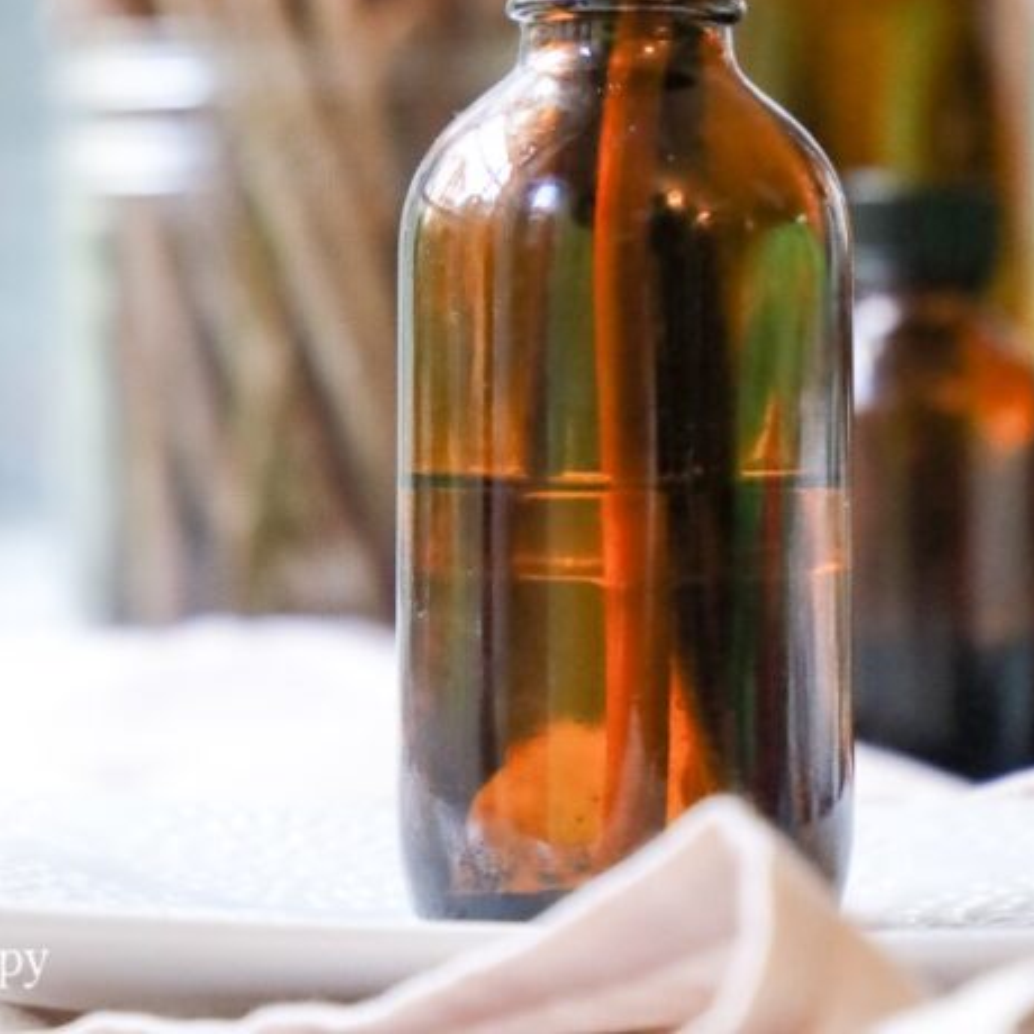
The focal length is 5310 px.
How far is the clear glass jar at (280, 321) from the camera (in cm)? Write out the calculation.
Edges: (288, 43), (288, 614)
Actual span ~ 8.8 cm
Apparent span = 614 - 43 = 571 px
Distance = focal length * actual span / apparent span = 5310 * 8.8 / 571 = 81.8 cm
